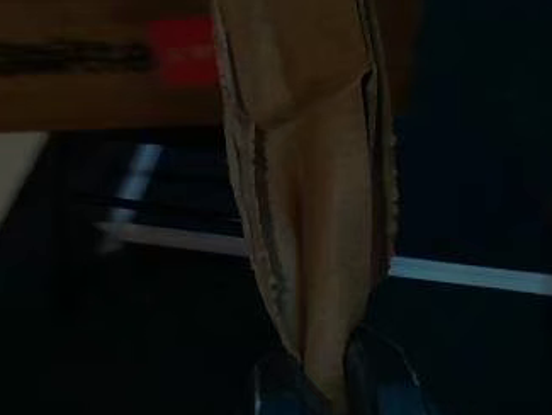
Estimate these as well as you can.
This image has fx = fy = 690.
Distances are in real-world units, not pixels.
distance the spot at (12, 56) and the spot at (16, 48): Close to 1.1 cm.
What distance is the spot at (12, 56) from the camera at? 56.3 cm from the camera.
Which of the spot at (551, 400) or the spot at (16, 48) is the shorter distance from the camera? Looks like the spot at (16, 48).
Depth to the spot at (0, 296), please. It's 98.6 cm away.
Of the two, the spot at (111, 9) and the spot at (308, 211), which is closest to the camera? The spot at (308, 211).
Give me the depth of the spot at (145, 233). Roughly 105.5 cm from the viewpoint.
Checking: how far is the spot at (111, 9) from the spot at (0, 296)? Around 60.1 cm, point to point.
